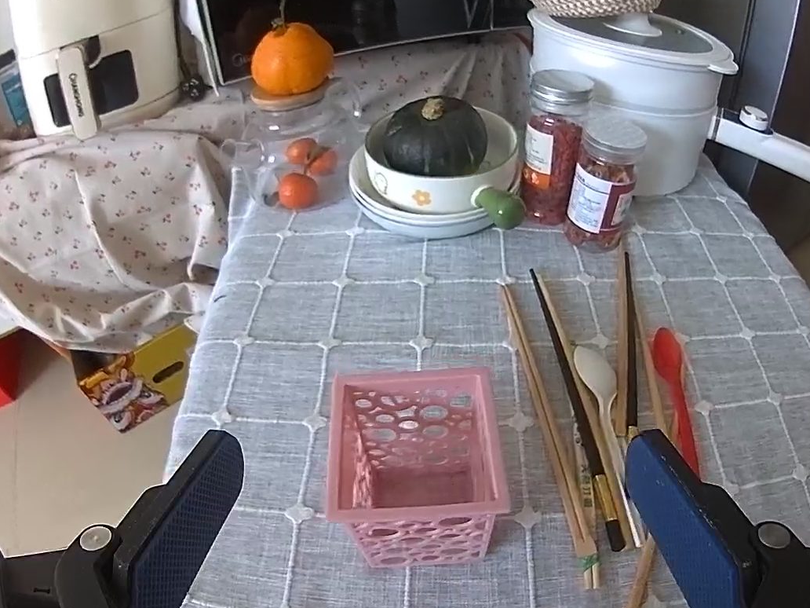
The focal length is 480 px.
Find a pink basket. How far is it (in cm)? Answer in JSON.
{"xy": [418, 487], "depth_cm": 28.9}
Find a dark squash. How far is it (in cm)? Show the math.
Location: (436, 136)
Endpoints: (383, 136), (487, 136)
Apparent size = 487 − 383 = 104 px
Real size ≈ 9.8 cm
Depth = focal length × real size / apparent size = 480 × 9.8 / 104 = 45.2 cm
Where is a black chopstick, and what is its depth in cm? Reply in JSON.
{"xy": [562, 359], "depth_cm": 35.3}
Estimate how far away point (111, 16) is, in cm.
40.8
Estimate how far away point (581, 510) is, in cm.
26.8
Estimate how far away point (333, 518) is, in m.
0.183
